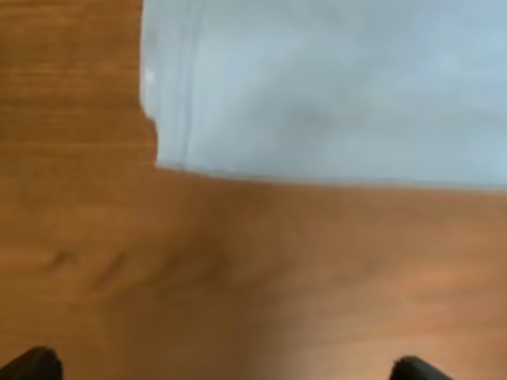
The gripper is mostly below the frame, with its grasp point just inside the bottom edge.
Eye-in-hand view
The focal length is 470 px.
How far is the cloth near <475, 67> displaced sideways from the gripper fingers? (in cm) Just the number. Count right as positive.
11.4
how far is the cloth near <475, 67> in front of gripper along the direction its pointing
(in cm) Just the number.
14.9
